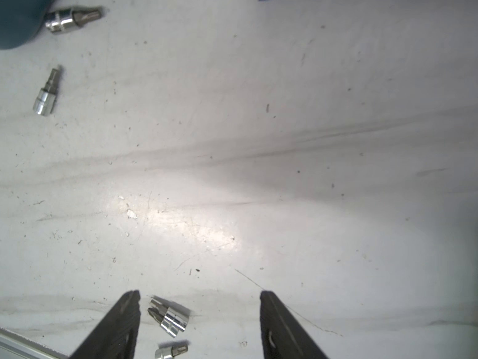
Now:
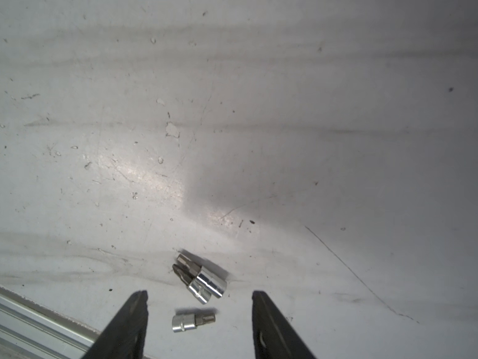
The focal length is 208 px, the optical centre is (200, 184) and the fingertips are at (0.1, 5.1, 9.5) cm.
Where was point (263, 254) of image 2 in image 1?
[211, 293]
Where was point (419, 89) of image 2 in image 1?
[279, 174]
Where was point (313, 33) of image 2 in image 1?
[205, 149]
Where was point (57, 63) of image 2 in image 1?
[54, 181]
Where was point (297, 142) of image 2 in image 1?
[213, 213]
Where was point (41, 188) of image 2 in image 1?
[50, 261]
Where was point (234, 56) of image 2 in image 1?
[160, 166]
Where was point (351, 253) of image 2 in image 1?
[273, 285]
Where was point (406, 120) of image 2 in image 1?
[278, 193]
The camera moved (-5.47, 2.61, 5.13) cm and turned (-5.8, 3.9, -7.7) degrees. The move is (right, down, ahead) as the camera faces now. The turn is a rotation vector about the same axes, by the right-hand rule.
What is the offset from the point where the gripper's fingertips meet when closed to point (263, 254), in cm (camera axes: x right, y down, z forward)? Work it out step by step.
Same point in image 1: (211, 293)
Lens distortion: small
Corrected for the turn = (211, 293) rotated by (5.8, -3.9, 7.7) degrees = (184, 267)
Shift in x = 184 - 263 = -79 px
Pixels from centre = 184 - 200 = -16 px
Depth = (focal length × move right - pixels from centre × move ahead) / shift = (208 × (-5.47) - (-16) × 5.13) / (-79) = (-1137.76 - (-82.08)) / (-79) = -1055.68 / (-79) = 13.4 cm
Right of the camera ≈ 4.1 cm
Down from the camera ≈ 4.2 cm
Offset = (right, down, depth) - fingertips = (4.1, 4.2, 13.4) - (0.1, 5.1, 9.5) = (4.0, -0.9, 3.9) cm
Between the fingers? no
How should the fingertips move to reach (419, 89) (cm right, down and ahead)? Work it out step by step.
Same point in image 1: (279, 174)
Lens distortion: small
Corrected for the turn = (279, 174) rotated by (5.8, -3.9, 7.7) degrees = (266, 163)
Shift in x = 266 - 419 = -153 px
Pixels from centre = 266 - 200 = 66 px
Depth = (focal length × move right - pixels from centre × move ahead) / shift = (208 × (-5.47) - 66 × 5.13) / (-153) = (-1137.76 - 338.58) / (-153) = -1476.34 / (-153) = 9.6 cm
Right of the camera ≈ 10.1 cm
Down from the camera ≈ -4.1 cm
Offset = (right, down, depth) - fingertips = (10.1, -4.1, 9.6) - (0.1, 5.1, 9.5) = (10.0, -9.2, 0.1) cm
Between the fingers? no
